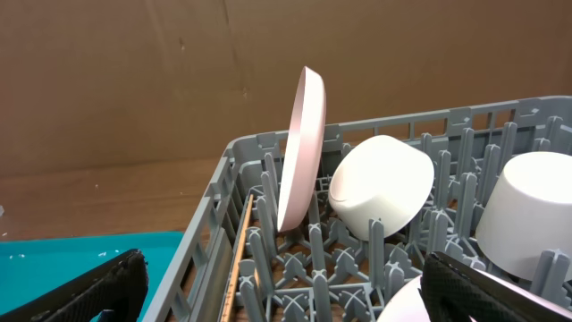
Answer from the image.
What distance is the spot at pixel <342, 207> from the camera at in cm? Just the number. 29.1
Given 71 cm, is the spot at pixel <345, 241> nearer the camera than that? yes
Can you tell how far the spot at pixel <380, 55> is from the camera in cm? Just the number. 54.1
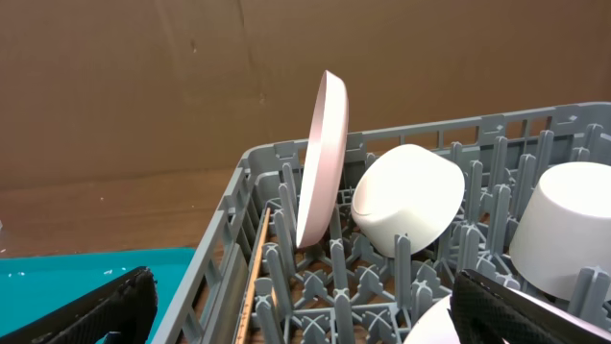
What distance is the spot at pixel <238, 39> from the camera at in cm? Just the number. 54.8
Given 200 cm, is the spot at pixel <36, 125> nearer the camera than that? yes
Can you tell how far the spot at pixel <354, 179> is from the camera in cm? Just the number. 45.7
